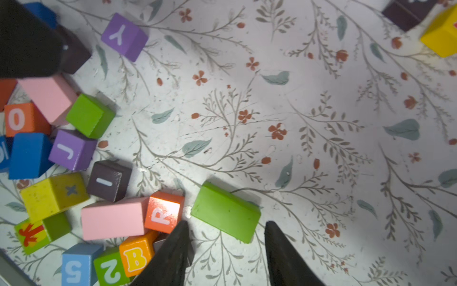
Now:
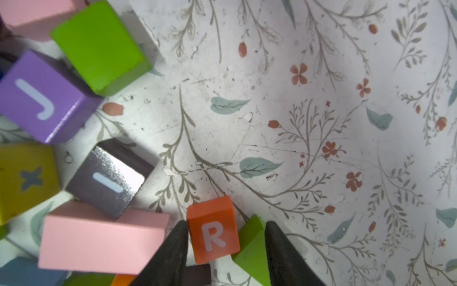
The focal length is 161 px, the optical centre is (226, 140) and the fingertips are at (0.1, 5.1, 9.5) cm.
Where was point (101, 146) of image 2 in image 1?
[97, 163]
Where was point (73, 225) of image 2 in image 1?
[94, 211]
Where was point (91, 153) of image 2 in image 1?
[93, 168]
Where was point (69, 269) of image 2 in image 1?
[103, 240]
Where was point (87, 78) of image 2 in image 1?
[84, 132]
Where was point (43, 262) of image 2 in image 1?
[85, 236]
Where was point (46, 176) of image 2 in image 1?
[79, 189]
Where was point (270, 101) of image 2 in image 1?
[187, 102]
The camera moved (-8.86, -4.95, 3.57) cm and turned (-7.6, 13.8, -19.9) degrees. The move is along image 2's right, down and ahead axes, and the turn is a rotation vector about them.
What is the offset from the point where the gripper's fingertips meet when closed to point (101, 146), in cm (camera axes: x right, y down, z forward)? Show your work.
In image 1: (97, 163)
Lens distortion: small
Without the rotation = (97, 163) rotated by (7.6, -13.8, 19.9) degrees = (19, 79)
Parallax in x = 19 - 101 = -82 px
Pixels from centre = 19 - 226 = -207 px
Depth = (focal length · move right - pixels from centre · move ahead) / parallax = (161 · (-8.86) - (-207) · 3.57) / (-82) = (-1426.46 - (-738.99)) / (-82) = -687.47 / (-82) = 8.4 cm
Right of the camera = (x - centre x) · depth / focal length = (101 - 226) · 8.4 / 161 = -6.5 cm
Down from the camera = (y - centre y) · depth / focal length = (146 - 140) · 8.4 / 161 = 0.3 cm
From the fingertips = (right, down, depth) - fingertips = (-6.5, 0.3, 8.4) - (0.1, 5.1, 9.5) = (-6.6, -4.8, -1.1) cm
Between the fingers? no
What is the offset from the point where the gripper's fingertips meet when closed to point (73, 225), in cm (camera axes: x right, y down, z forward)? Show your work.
In image 1: (94, 211)
Lens distortion: small
Without the rotation = (94, 211) rotated by (7.6, -13.8, 19.9) degrees = (0, 136)
Parallax in y = 136 - 225 = -89 px
Pixels from centre = 136 - 140 = -4 px
Depth = (focal length · move down - pixels from centre · move ahead) / parallax = (161 · (-4.95) - (-4) · 3.57) / (-89) = (-796.95 - (-14.28)) / (-89) = -782.67 / (-89) = 8.8 cm
Right of the camera ≈ -8.4 cm
Down from the camera ≈ 4.3 cm
From the fingertips = (right, down, depth) - fingertips = (-8.4, 4.3, 8.8) - (0.1, 5.1, 9.5) = (-8.5, -0.8, -0.7) cm
Between the fingers? no
